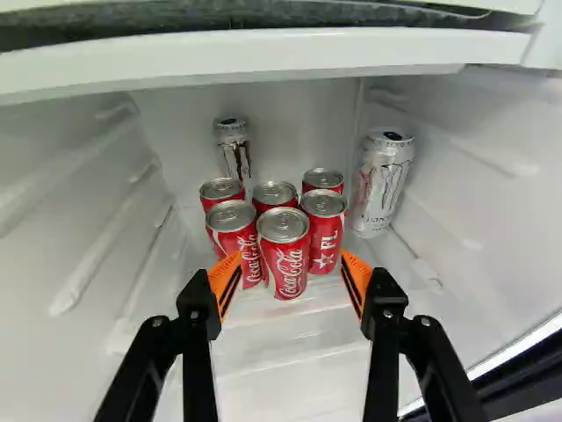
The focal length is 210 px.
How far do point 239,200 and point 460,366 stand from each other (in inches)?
8.51

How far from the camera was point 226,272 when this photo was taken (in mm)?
157

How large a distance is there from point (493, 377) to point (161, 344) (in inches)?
13.37

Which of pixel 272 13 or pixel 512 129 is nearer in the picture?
pixel 272 13

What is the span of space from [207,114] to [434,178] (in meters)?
0.343

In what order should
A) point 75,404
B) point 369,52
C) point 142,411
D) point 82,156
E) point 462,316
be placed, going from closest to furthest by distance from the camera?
1. point 142,411
2. point 369,52
3. point 75,404
4. point 82,156
5. point 462,316

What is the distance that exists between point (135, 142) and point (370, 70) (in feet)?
1.088

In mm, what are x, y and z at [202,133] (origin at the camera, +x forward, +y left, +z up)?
(355, 147, 147)

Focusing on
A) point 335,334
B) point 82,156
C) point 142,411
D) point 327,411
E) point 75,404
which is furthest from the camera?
point 327,411

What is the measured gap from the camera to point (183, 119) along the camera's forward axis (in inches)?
13.30

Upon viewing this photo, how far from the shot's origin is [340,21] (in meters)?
0.104

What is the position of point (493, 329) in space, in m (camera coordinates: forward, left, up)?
(0.209, -0.209, -0.113)

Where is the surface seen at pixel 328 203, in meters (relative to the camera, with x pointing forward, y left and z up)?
(0.237, -0.045, 0.018)

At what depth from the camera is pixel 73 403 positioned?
16.5 cm

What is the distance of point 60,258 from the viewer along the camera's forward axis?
178 mm

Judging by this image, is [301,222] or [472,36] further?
[301,222]

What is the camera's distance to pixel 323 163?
427mm

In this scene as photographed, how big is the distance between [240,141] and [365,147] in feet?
0.587

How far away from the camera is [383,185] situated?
0.269 metres

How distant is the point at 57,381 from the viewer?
0.157m

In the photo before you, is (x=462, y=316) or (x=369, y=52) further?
(x=462, y=316)

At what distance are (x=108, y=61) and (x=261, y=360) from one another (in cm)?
40.7

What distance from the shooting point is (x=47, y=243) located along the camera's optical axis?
16.9 centimetres
